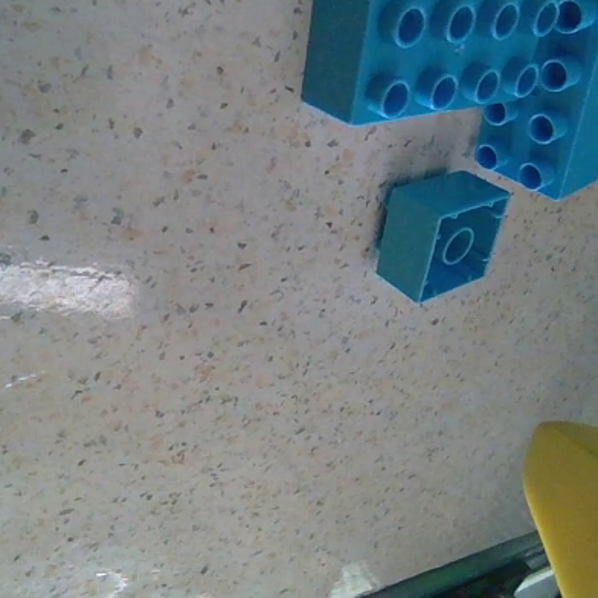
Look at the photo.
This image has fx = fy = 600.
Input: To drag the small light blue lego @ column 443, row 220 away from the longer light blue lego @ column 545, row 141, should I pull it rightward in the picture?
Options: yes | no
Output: no
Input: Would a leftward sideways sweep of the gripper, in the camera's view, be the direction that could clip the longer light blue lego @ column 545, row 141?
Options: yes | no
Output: no
